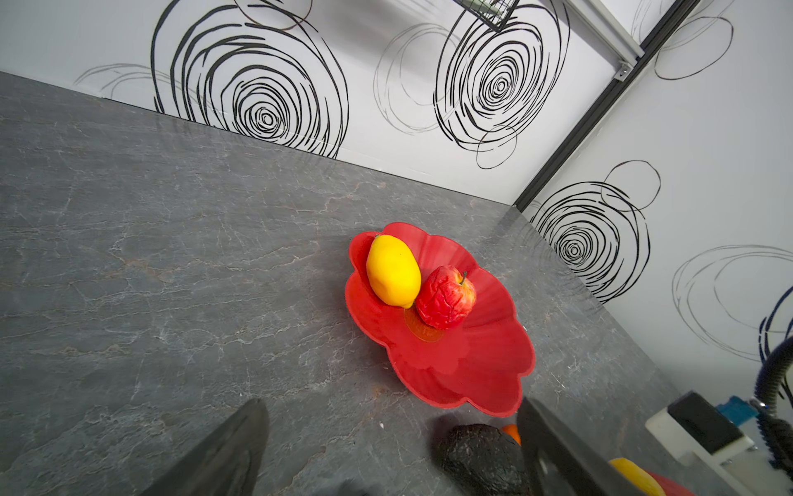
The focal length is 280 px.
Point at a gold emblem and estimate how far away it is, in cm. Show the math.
Location: (422, 334)
Opposite edges: (403, 312), (438, 340)
Apparent span = √((438 − 403)² + (340 − 312)²) = 45 px
Real span ≈ 5.5 cm
Depth = focal length × real span ÷ apparent span = 280 × 5.5 ÷ 45 = 34.2 cm
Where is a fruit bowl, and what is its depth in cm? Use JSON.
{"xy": [472, 373], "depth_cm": 32.8}
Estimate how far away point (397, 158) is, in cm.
66.1
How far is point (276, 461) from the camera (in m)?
0.21
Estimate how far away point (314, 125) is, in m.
0.56
